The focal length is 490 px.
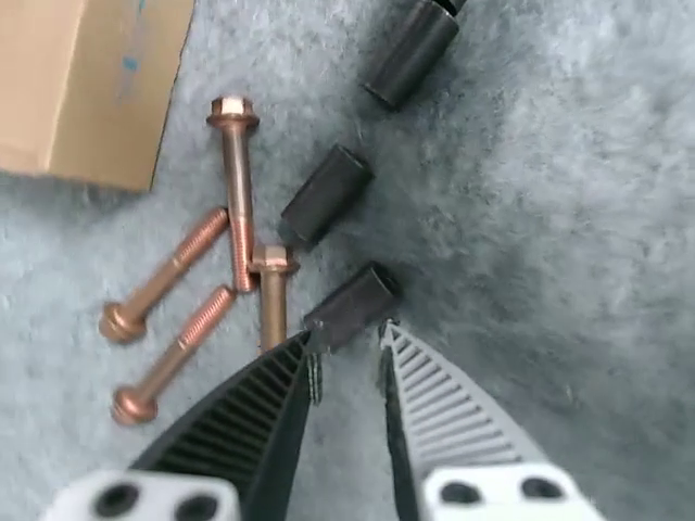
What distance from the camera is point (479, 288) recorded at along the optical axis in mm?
169

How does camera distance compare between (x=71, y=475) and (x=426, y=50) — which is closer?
(x=426, y=50)

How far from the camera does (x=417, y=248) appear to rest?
177mm

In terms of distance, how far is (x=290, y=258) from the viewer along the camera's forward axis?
0.19 m

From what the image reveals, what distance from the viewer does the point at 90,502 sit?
0.07 meters

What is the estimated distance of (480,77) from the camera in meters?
0.17

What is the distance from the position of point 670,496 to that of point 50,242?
0.27 m

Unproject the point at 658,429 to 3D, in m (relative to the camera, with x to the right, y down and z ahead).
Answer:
(0.096, 0.052, 0.151)

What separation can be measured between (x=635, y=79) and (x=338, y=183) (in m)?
0.10

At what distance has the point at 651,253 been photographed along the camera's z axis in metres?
0.15

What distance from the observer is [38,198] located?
0.787 feet

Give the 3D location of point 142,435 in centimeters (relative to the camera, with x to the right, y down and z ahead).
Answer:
(-9.2, 7.9, 22.0)

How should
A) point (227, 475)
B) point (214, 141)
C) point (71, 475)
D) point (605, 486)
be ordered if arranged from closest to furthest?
point (227, 475), point (605, 486), point (214, 141), point (71, 475)

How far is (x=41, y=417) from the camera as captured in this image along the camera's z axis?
24.1 centimetres

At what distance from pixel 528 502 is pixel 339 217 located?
0.419ft

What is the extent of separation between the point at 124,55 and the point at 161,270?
0.275 ft

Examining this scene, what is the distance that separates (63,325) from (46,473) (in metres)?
0.07

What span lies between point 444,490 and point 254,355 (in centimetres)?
13.6

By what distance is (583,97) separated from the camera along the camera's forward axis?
0.518 ft

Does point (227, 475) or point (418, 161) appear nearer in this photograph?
point (227, 475)

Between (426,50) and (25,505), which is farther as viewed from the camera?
(25,505)

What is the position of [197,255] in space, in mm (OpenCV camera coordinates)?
(-63, -2, 205)

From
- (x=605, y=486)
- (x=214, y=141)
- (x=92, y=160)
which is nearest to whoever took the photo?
(x=605, y=486)
